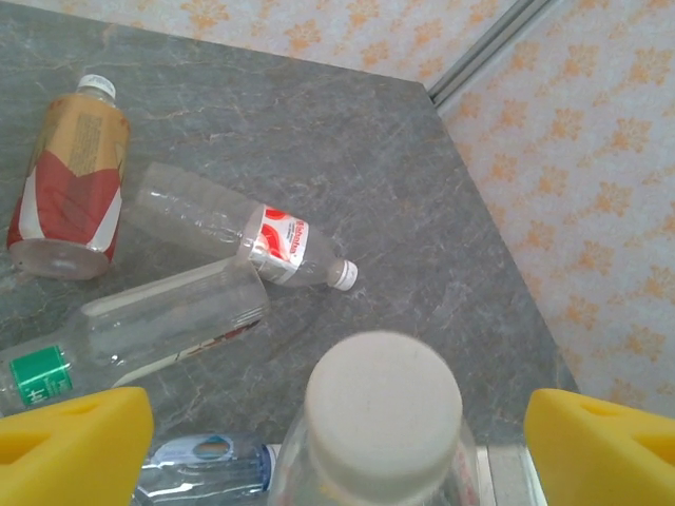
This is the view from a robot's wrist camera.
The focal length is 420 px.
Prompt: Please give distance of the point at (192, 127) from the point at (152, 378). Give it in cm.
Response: 27.5 cm.

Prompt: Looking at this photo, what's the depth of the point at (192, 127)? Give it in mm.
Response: 462 mm.

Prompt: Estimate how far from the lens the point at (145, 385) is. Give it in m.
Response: 0.328 m.

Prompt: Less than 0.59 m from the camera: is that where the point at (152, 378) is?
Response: Yes.

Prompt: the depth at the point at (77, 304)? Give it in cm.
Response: 32.8 cm.

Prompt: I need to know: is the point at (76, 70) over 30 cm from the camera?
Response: Yes.

